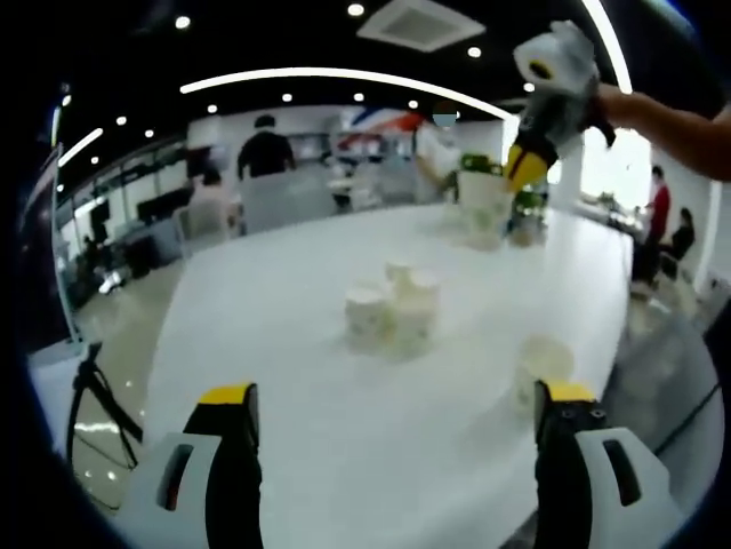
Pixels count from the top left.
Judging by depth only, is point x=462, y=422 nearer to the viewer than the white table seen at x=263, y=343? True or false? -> true
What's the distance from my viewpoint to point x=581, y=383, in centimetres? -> 25.7 cm
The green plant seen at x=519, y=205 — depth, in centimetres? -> 75.3 cm
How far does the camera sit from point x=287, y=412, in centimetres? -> 25.3 cm
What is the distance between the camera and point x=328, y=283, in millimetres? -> 553 mm
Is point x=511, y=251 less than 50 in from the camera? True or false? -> true
